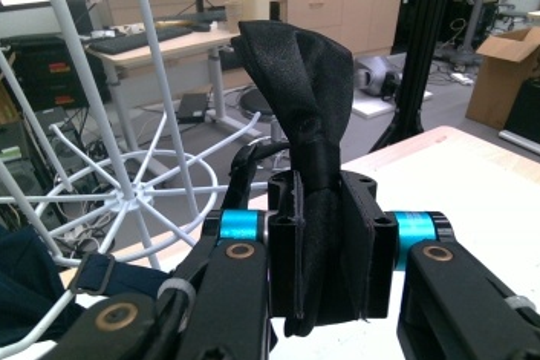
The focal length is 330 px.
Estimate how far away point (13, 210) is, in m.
1.192
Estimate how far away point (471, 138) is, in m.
0.696
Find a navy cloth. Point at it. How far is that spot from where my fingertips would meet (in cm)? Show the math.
Where the fingertips would meet: at (316, 205), depth: about 11.4 cm
Navy cloth: at (14, 288), depth: about 13.5 cm
Ahead = object depth - fingertip depth = 13.5 - 11.4 = 2.1 cm
Right of the fingertips: about -12.2 cm
Down from the fingertips: about 3.6 cm
Distance = sqrt(ahead^2 + right^2 + down^2) = sqrt(2.1^2 + (-12.2)^2 + 3.6^2) = 12.9 cm
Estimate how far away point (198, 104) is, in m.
2.284
